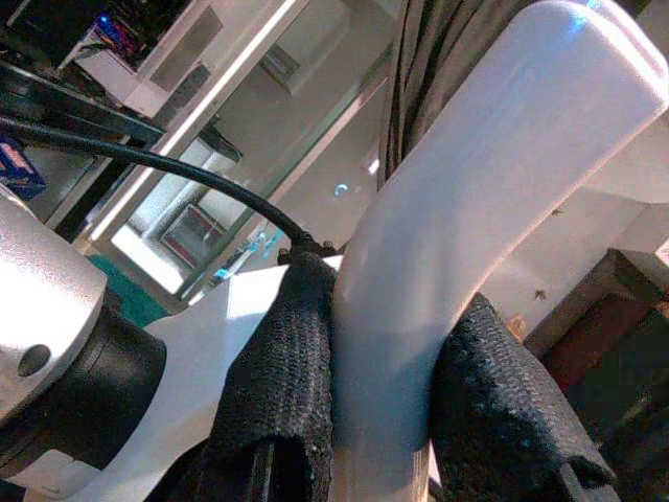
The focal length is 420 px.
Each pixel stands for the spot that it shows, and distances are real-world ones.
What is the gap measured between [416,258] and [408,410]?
0.026 meters

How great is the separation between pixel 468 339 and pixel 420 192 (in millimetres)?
23

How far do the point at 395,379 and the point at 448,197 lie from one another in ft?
0.099

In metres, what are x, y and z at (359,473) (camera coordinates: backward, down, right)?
(-0.075, 0.039, 0.004)

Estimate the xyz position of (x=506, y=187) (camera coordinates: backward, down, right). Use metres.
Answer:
(-0.061, -0.009, 0.025)

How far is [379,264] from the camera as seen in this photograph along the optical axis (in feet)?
0.215

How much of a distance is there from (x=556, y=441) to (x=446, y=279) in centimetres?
2.5

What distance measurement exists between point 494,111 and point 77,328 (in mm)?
120

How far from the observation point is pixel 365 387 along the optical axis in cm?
7.0

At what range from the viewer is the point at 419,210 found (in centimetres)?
6.3

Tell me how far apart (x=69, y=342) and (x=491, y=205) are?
11.5 cm

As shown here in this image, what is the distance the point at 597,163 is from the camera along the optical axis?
0.207ft

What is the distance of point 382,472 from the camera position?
7.4 cm

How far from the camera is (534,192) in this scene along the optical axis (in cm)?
6.2

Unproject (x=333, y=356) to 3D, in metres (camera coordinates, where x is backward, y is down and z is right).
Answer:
(-0.072, 0.018, 0.000)

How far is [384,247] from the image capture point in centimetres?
6.5

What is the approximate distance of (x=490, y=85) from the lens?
0.061 meters

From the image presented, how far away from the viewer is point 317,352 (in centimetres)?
6.1
